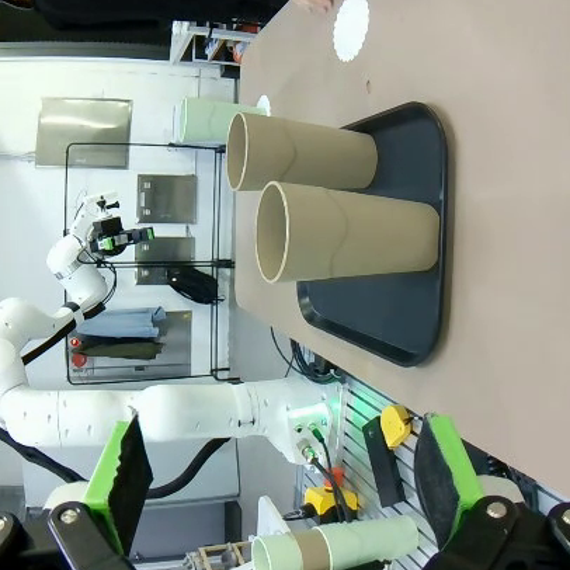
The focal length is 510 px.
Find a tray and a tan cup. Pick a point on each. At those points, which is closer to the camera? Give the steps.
Tray: pixel (386, 315), depth: about 54.8 cm
Tan cup: pixel (317, 232), depth: about 39.8 cm
Depths: 39.8 < 54.8
Closer to the camera: tan cup
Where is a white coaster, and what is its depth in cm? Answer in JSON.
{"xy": [351, 21], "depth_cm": 59.5}
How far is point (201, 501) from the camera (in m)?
4.427
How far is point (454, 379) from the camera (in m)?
0.442
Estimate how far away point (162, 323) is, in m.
4.105
